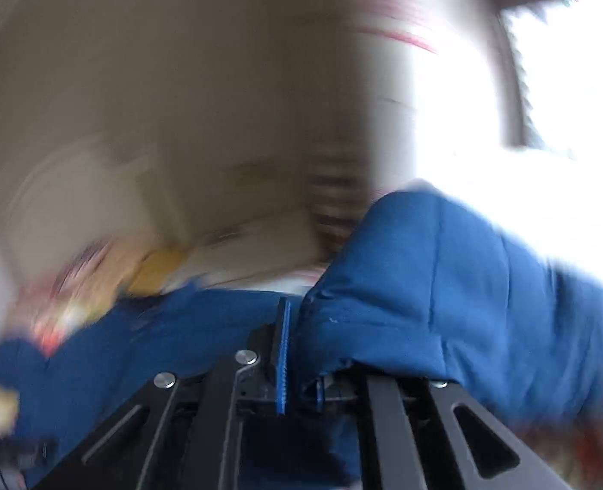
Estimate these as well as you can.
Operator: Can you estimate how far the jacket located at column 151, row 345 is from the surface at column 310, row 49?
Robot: Approximately 78.4 centimetres.
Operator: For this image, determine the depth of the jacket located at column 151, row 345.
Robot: Approximately 29.5 centimetres.
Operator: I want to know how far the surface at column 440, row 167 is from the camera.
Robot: Approximately 33.5 centimetres.
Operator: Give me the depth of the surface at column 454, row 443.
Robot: Approximately 4.1 centimetres.
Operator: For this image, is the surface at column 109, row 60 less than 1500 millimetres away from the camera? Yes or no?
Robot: Yes.
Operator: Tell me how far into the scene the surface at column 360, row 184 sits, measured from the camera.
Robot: Approximately 70.0 centimetres.
